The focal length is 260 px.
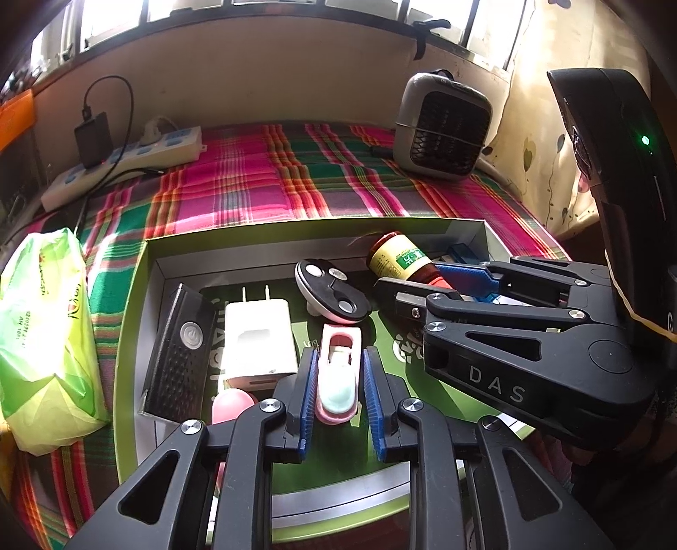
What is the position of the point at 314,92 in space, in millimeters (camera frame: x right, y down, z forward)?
(-38, -318, 335)

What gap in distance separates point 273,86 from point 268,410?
16.97 inches

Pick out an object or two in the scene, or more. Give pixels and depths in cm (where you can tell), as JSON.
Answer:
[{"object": "pink clip-like gadget", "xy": [339, 377], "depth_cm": 10.4}, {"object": "black remote", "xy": [180, 351], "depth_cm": 9.7}, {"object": "green packet", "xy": [42, 339]}, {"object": "white charger", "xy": [256, 334], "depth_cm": 11.2}]

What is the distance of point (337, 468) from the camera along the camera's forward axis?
97 mm

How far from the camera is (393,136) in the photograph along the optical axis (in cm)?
38.2

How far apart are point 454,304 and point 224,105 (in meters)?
0.42

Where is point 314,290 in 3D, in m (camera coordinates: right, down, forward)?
(-0.011, 0.001, 0.127)

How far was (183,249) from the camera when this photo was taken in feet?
0.43

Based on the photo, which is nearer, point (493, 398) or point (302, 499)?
point (493, 398)

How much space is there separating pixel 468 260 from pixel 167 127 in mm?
408

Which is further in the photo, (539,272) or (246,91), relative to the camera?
(246,91)

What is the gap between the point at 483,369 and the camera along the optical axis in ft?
0.21

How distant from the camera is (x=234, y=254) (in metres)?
0.14

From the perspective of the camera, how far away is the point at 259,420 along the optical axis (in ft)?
0.23

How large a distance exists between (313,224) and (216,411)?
11.0 centimetres

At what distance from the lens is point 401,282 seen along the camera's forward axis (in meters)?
0.13

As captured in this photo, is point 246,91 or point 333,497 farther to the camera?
point 246,91

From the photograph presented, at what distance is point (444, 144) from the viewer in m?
0.26
